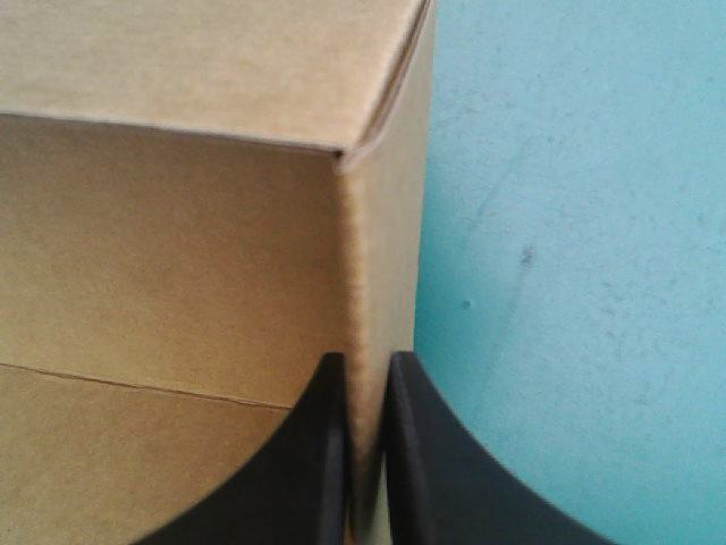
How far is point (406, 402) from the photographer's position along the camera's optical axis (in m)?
0.095

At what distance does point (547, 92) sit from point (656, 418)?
0.167 m

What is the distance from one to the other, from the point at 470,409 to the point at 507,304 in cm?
5.6

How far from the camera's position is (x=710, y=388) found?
268 millimetres

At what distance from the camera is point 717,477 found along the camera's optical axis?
0.267m

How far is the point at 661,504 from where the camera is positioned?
26.9 centimetres

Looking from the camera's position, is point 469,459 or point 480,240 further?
point 480,240

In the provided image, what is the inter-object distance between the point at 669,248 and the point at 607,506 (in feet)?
0.420

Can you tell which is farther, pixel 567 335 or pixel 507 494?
pixel 567 335

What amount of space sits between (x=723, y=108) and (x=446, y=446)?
267 mm

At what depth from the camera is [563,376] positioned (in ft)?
0.906

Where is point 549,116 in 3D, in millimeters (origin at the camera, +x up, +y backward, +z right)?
(65, -281, 94)

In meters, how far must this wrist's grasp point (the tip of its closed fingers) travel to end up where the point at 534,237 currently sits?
0.182

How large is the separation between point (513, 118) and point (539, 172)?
30 mm

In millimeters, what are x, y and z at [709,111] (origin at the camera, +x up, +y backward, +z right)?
(65, -273, 168)

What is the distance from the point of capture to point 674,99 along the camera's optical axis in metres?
0.275

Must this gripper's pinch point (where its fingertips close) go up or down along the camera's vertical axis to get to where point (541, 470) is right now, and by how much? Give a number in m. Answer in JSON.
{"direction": "down", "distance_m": 0.078}

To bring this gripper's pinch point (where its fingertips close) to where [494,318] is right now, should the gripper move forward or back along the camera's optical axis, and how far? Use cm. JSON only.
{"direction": "forward", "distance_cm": 15.9}

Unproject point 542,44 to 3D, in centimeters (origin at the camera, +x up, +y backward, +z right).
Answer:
(10.1, -28.3, 9.1)

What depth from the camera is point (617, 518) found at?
0.271m

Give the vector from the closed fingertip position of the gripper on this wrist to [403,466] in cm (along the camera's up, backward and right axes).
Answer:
(0.1, 4.2, 0.5)

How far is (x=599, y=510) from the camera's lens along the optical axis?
0.272 m

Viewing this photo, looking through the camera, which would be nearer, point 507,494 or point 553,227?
point 507,494

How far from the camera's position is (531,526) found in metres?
0.063

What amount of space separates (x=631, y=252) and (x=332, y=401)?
0.225 m
